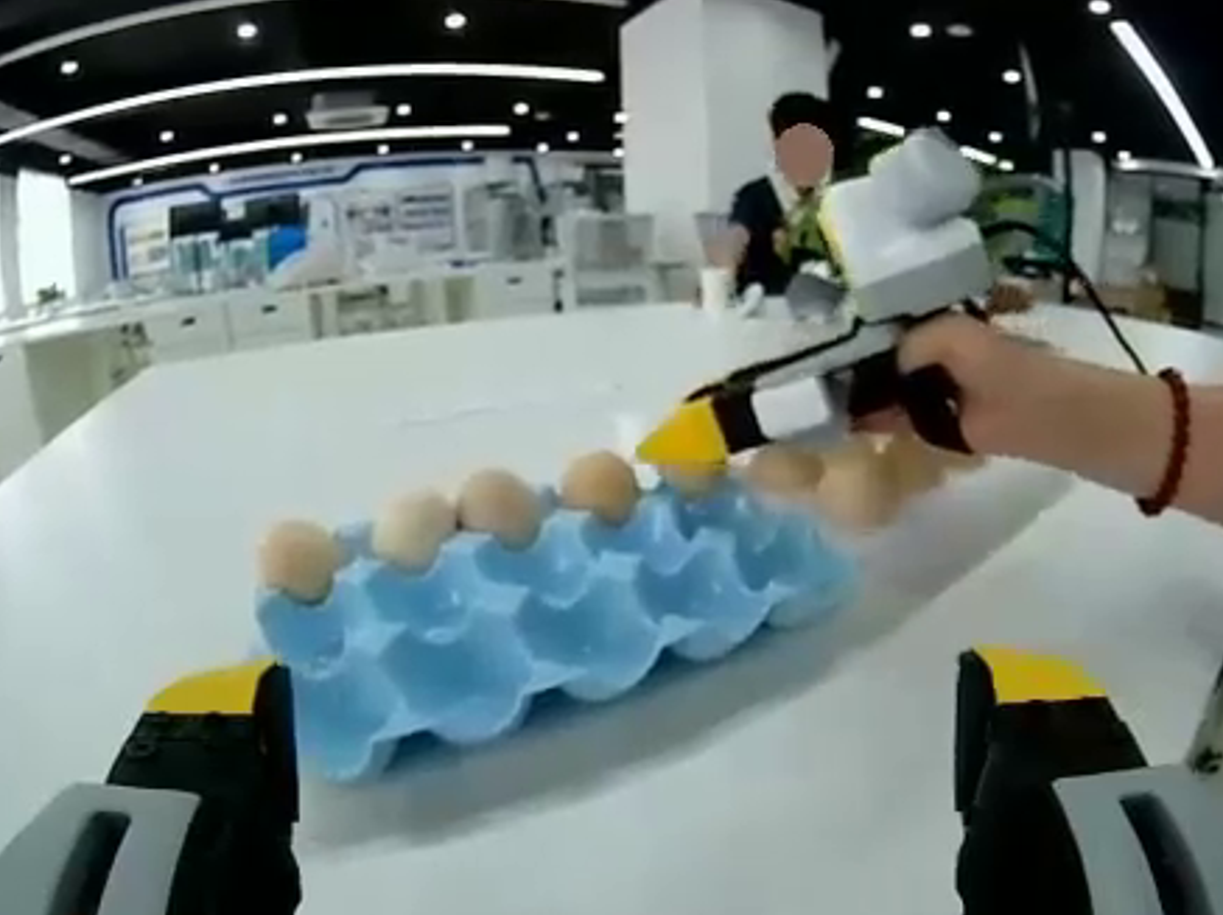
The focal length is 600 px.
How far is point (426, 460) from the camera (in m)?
0.461
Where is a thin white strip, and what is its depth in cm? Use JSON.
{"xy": [376, 68], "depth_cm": 469.8}
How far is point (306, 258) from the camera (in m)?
2.691
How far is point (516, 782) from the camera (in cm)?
16.5
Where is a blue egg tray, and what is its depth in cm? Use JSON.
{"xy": [443, 653], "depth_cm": 18.9}
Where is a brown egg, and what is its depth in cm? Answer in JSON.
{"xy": [600, 485], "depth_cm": 28.6}
